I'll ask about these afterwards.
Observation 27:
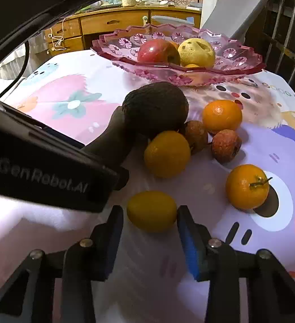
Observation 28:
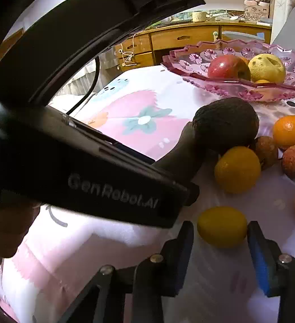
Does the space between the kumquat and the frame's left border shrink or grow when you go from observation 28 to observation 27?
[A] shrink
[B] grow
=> A
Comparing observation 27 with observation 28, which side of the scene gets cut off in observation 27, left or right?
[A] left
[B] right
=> A
